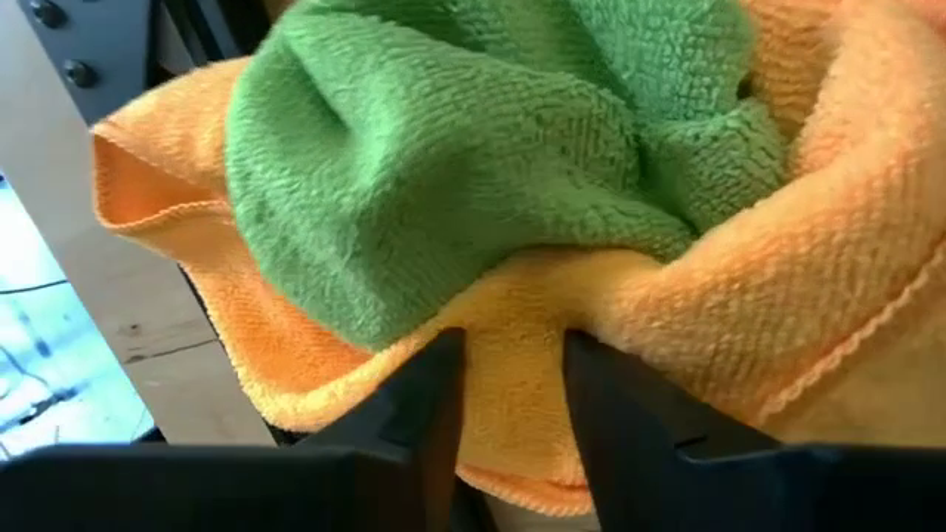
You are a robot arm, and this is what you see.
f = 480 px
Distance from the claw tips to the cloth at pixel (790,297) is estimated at 5.5 cm.
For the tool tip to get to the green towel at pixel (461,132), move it 1.2 cm left, 5.0 cm up and 1.4 cm back.
